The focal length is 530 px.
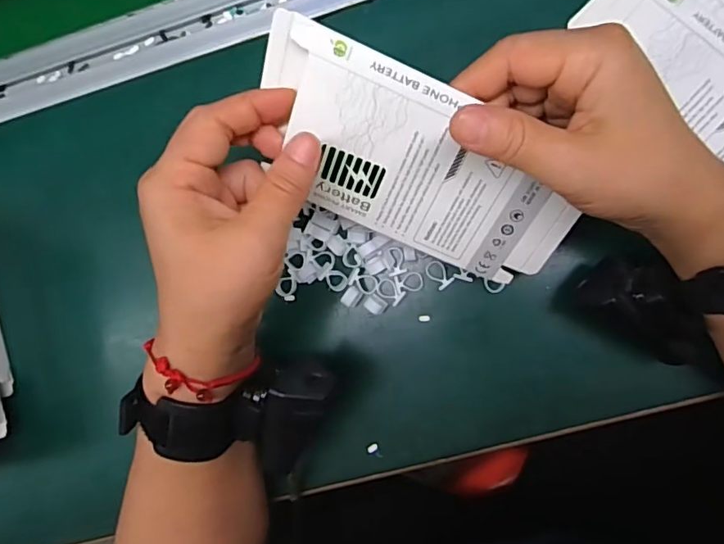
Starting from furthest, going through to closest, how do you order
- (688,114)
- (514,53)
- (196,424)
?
(688,114)
(196,424)
(514,53)

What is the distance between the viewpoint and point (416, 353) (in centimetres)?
33.4

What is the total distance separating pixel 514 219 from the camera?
10.73 inches

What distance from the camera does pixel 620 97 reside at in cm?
20.8

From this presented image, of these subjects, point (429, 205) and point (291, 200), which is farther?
point (429, 205)

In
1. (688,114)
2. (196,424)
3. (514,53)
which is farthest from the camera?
(688,114)

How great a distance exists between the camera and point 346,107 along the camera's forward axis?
10.01 inches

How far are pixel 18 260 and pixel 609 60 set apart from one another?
1.287ft

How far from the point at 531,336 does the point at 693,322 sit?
9.4 cm

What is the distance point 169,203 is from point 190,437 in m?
0.119

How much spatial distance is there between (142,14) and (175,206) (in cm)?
21.1

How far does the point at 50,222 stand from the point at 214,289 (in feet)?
0.728

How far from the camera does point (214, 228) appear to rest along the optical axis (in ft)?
0.766

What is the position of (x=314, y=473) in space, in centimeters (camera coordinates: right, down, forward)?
(-3.0, 13.3, 34.5)

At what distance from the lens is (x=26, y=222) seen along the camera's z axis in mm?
385

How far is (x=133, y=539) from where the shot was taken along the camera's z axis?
299 mm

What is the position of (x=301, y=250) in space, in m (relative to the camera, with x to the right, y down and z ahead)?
(-0.037, -0.013, 0.338)

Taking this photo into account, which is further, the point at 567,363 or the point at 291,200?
the point at 567,363

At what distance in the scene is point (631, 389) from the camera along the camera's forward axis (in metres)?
0.313

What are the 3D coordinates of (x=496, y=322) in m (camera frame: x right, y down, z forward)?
(0.086, 0.032, 0.326)

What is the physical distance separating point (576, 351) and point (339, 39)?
0.226 m

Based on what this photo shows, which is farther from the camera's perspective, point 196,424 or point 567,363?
point 567,363

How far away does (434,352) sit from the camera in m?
0.332
